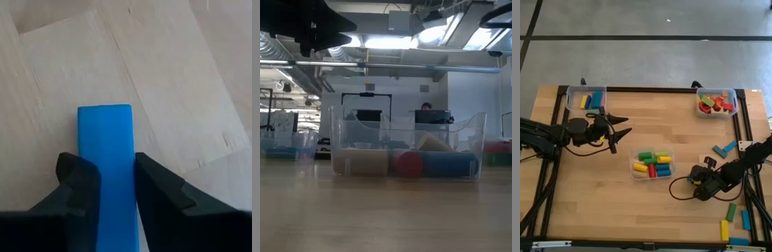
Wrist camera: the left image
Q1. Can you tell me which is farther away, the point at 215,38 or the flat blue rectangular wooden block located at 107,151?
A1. point at 215,38

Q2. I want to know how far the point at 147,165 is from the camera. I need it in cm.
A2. 8.8

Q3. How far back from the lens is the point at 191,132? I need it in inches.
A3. 4.9

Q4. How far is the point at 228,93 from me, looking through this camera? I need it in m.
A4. 0.128

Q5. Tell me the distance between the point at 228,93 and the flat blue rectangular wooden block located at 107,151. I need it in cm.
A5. 7.6

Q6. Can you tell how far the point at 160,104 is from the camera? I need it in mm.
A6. 122

